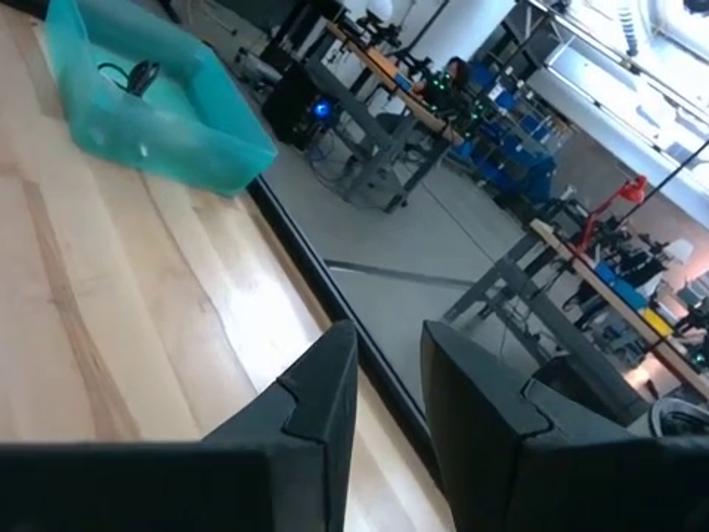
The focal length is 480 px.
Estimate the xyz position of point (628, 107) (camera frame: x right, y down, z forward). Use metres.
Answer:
(2.524, -1.464, 4.405)

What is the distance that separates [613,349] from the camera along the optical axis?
2.647 m

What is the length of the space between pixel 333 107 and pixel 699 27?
123.70 inches

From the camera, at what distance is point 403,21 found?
3.921 m

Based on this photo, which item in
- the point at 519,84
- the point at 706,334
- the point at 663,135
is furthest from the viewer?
the point at 519,84

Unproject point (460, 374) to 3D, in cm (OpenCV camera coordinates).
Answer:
(1.8, 1.8, 8.2)

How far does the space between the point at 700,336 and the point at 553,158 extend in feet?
8.655

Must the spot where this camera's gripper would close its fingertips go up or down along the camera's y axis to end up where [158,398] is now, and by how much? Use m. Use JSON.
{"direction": "down", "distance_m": 0.058}

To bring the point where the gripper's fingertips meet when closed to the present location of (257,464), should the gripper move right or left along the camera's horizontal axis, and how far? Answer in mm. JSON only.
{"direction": "left", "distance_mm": 17}

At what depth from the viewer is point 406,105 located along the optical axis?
324.9 cm

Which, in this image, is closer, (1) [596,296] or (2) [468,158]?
(1) [596,296]

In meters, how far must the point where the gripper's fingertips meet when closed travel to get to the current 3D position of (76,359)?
0.221

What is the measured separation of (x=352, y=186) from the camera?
3388 mm

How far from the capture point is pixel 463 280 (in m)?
3.799

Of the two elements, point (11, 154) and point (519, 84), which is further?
point (519, 84)

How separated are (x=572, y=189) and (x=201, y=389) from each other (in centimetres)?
494.5

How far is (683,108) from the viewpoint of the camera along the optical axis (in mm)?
4177

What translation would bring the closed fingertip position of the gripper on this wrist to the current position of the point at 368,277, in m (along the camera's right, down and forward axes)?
(0.067, 0.043, 2.584)

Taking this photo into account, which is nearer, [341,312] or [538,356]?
[341,312]

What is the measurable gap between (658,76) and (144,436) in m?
5.193

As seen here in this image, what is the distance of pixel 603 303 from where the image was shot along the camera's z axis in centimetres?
271.9

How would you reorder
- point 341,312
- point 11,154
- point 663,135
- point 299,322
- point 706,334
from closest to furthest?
point 11,154 < point 299,322 < point 341,312 < point 706,334 < point 663,135

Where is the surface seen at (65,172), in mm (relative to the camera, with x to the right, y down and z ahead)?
(-221, -72, 363)

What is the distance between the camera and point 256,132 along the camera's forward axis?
1.726ft

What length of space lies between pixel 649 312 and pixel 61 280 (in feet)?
8.976

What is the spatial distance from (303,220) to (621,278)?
1.772 m

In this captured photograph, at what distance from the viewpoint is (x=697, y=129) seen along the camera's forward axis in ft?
13.574
